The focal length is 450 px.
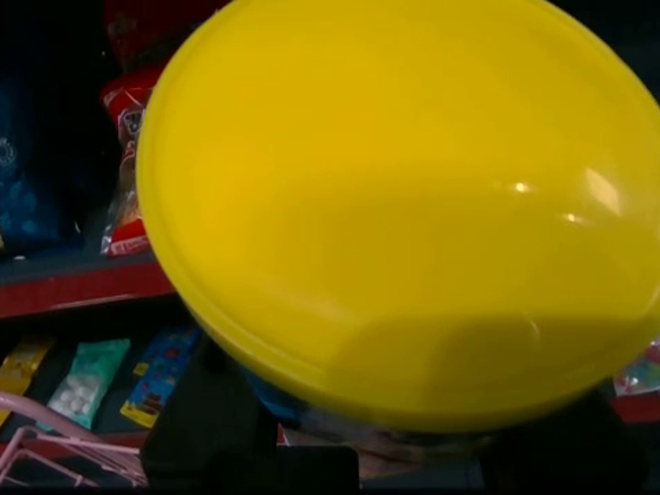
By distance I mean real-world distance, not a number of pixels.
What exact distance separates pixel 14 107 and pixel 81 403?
604mm

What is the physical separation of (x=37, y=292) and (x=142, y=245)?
165mm

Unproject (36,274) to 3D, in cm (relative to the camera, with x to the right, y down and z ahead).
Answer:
(-38.4, 3.5, 58.3)

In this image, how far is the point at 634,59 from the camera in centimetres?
55.5

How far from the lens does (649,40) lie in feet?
1.902

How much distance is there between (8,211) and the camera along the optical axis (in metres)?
0.594

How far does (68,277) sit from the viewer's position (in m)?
0.560

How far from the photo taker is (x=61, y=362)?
1.034 meters

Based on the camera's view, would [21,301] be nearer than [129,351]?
Yes

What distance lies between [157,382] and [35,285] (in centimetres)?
38.0

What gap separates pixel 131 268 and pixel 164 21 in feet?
1.139

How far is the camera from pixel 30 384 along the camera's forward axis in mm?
1012

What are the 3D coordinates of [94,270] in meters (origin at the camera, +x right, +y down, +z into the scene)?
(-0.290, 0.028, 0.549)

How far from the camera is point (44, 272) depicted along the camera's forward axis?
58.1 centimetres

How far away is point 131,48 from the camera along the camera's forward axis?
631 millimetres

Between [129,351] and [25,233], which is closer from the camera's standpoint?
[25,233]

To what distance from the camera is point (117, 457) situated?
584mm

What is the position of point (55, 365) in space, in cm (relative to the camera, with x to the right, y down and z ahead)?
(-63.7, 27.4, 103.2)

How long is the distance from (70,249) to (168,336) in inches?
15.90

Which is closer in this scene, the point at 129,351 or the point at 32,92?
the point at 32,92

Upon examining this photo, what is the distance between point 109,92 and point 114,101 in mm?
18
